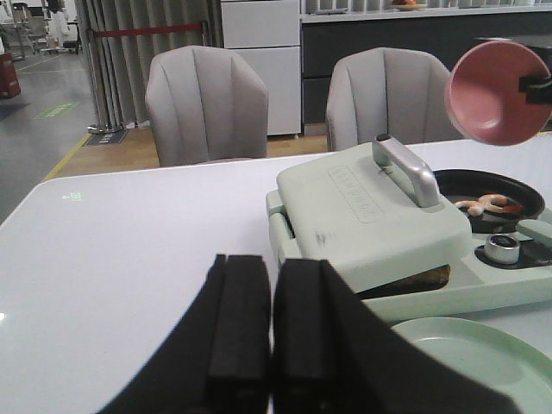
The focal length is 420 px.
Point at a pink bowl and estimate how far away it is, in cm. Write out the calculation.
Pixel: (487, 108)
Opposite edges: (498, 40), (498, 144)
Span in pixels = 144 - 40 = 104 px
Real span: about 12.8 cm
Distance from the camera = focal length * real span / span in pixels = 420 * 12.8 / 104 = 51.7 cm
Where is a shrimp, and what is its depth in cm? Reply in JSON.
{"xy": [495, 203], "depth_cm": 58.6}
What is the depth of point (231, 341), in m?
0.078
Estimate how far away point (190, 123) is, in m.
1.724
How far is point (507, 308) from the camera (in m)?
0.477
